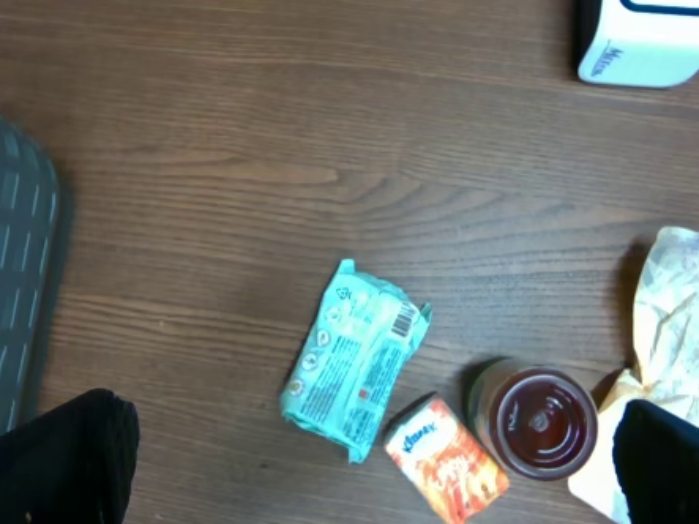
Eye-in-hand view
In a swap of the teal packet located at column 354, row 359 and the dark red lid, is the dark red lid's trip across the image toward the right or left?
left
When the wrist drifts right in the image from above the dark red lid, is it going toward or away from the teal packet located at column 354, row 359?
away from
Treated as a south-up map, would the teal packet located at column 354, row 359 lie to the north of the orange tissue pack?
no
